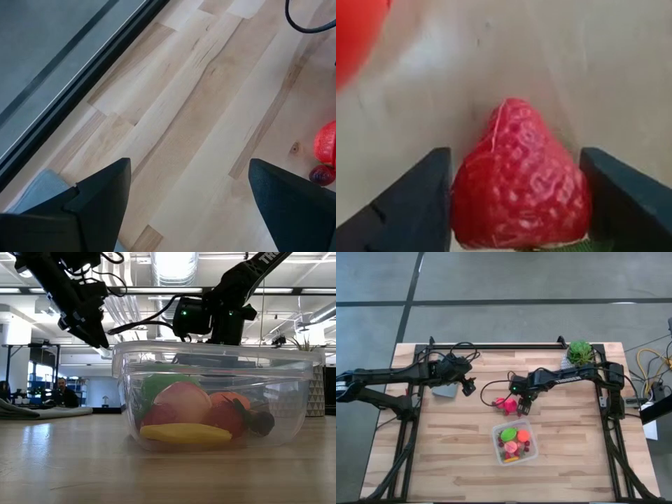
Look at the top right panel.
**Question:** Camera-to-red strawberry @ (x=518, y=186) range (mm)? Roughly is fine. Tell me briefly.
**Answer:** The depth is 92 millimeters.

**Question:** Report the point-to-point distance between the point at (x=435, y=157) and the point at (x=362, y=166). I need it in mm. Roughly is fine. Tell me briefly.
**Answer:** ~28 millimeters

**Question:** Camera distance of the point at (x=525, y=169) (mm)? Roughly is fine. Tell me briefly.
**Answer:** The camera is 93 millimeters from the point at (x=525, y=169).

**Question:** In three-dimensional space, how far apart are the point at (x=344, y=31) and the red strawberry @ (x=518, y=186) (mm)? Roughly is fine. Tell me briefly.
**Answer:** They're about 47 millimeters apart.

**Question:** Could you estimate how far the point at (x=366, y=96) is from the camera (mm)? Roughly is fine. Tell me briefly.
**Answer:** It's 111 millimeters away.

